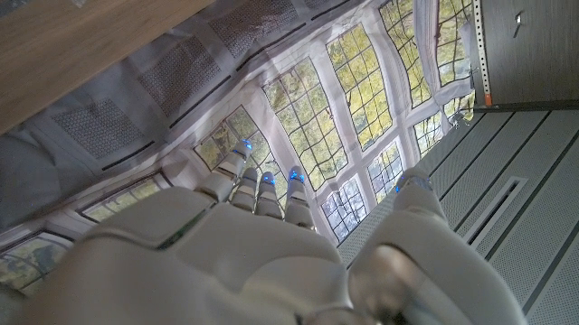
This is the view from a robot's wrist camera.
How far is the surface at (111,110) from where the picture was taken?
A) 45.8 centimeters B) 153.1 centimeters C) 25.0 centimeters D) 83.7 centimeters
A)
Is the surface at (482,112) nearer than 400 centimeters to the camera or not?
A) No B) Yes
B)
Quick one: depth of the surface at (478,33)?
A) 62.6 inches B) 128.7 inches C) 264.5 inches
A)
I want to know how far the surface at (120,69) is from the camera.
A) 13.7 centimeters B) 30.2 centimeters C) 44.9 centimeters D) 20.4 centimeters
C)
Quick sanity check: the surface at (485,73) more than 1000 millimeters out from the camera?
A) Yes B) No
A)
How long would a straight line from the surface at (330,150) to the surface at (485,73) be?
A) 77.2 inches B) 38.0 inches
A)
